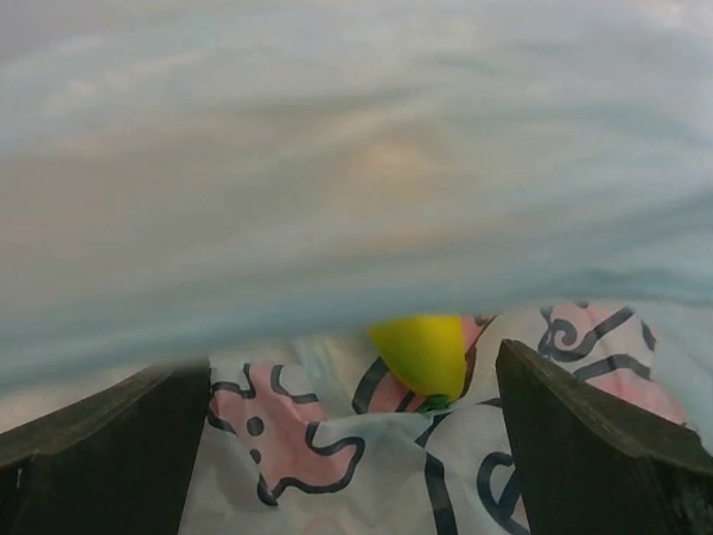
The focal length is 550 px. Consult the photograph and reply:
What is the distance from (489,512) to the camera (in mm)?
144

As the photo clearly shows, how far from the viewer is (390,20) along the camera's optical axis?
0.23 metres

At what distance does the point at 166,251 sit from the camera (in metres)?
0.18

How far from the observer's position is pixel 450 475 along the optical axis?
5.76 inches

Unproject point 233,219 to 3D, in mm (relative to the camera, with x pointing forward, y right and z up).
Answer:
(188, -42, 16)

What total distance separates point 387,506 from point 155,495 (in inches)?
2.40

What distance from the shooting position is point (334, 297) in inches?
7.21

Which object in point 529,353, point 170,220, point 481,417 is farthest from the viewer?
point 170,220

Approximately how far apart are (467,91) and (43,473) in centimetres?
19.8

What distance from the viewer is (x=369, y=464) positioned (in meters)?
0.15

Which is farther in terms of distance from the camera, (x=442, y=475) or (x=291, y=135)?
(x=291, y=135)

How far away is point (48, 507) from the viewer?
0.253 ft

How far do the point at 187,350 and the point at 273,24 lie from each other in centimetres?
13.9

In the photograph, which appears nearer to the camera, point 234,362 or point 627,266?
point 234,362

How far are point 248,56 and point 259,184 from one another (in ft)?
0.20

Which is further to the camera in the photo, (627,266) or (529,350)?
(627,266)

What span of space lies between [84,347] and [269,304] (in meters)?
0.06

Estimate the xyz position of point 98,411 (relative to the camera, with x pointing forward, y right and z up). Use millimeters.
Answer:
(99, -47, -26)

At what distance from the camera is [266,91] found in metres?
0.21

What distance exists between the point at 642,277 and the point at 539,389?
10.5 centimetres

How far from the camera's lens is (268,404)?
155 millimetres

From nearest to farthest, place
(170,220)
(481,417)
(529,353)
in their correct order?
(529,353), (481,417), (170,220)

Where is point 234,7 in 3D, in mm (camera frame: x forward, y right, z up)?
(233, -51, 109)
